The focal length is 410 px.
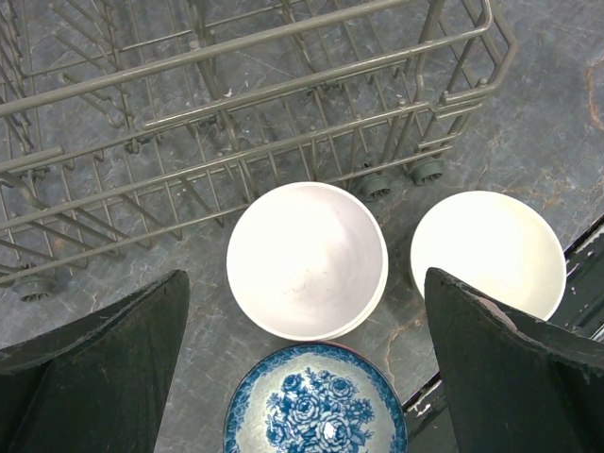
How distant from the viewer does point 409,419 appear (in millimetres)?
343

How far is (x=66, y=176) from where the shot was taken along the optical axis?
43.4 cm

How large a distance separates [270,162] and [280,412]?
0.761 feet

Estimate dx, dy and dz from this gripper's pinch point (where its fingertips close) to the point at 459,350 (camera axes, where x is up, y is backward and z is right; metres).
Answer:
(-0.016, 0.037, 0.043)

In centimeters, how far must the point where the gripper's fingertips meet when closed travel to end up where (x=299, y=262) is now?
17.8

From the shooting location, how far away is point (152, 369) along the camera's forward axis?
0.375 ft

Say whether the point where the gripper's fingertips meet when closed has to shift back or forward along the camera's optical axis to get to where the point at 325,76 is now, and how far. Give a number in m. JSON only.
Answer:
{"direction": "forward", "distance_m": 0.065}

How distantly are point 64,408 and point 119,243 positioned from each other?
0.895 feet

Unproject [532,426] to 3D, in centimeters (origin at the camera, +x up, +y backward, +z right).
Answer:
(-3.8, -7.6, 4.4)

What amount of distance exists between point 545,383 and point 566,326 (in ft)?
1.140

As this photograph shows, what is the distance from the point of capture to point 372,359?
361 millimetres

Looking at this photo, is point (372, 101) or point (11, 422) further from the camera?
point (372, 101)

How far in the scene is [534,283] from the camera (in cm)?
32.6

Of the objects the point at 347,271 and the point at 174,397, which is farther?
the point at 174,397

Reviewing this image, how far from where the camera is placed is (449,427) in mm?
339

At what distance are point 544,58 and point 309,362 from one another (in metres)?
0.403

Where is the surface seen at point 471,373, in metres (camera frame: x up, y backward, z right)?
(-0.038, -0.105, 0.044)

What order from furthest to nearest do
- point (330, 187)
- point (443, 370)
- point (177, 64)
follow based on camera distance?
point (330, 187), point (177, 64), point (443, 370)

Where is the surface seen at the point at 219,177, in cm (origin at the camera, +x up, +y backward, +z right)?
(5.0, -42.1, -8.4)

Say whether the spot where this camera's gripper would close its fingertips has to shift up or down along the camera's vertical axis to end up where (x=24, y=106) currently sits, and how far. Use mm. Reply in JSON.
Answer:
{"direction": "up", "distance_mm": 70}

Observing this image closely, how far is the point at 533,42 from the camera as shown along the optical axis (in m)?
0.439

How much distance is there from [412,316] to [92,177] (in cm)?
35.3

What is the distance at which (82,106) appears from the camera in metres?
0.457

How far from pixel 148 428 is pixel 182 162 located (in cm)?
34.9

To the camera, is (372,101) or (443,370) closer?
(443,370)

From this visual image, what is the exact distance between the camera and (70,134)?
1.470 ft

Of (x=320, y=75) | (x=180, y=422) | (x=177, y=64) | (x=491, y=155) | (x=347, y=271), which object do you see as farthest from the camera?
(x=491, y=155)
